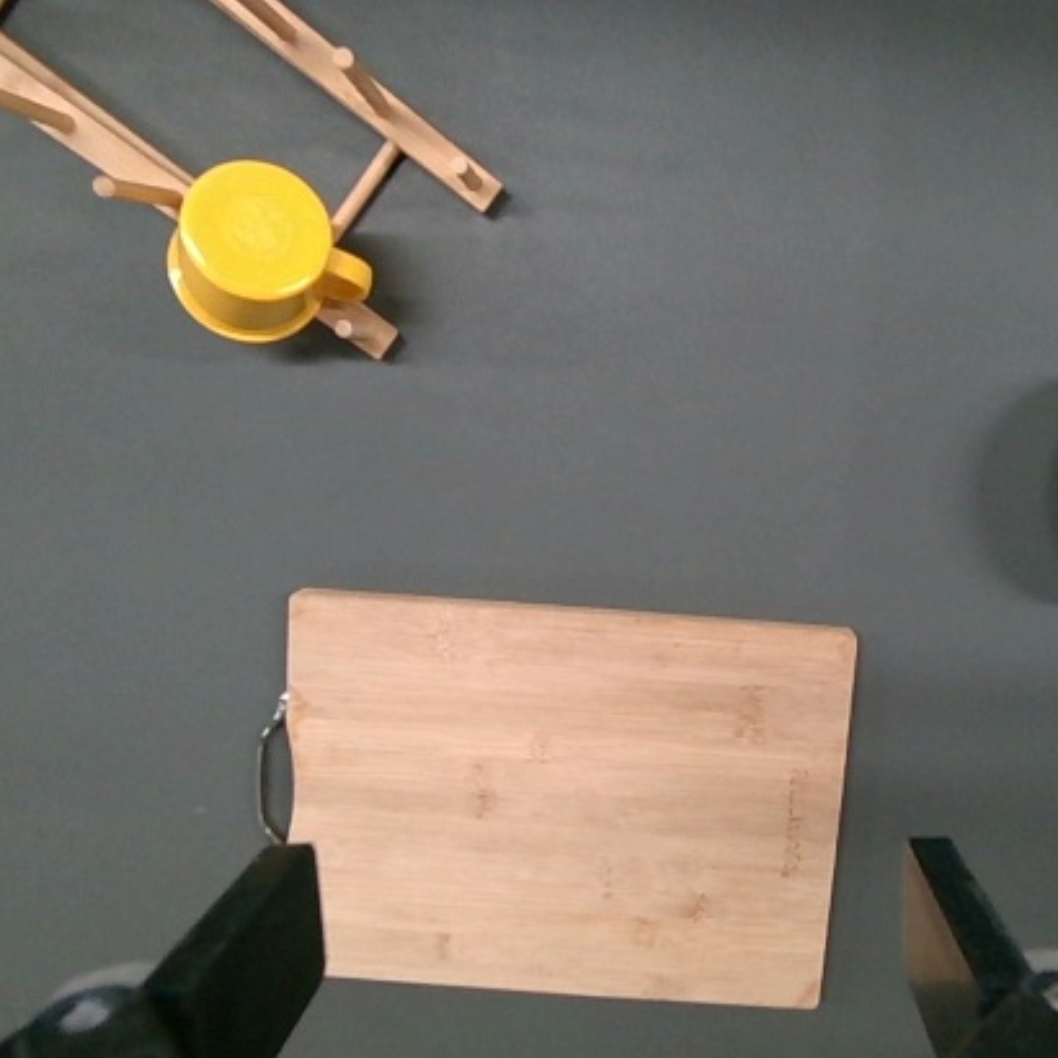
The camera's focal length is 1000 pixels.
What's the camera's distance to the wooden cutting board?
~597 mm
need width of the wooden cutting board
~325 mm
